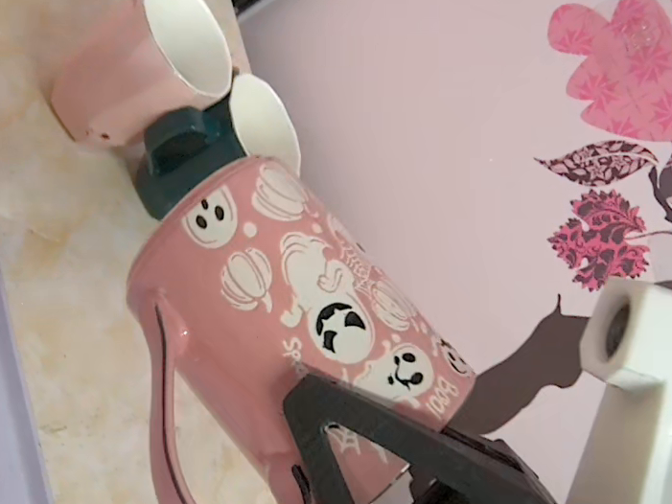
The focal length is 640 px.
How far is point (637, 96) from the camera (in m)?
0.592
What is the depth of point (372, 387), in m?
0.215
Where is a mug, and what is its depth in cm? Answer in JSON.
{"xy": [150, 61], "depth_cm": 39.8}
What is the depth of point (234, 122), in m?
0.447
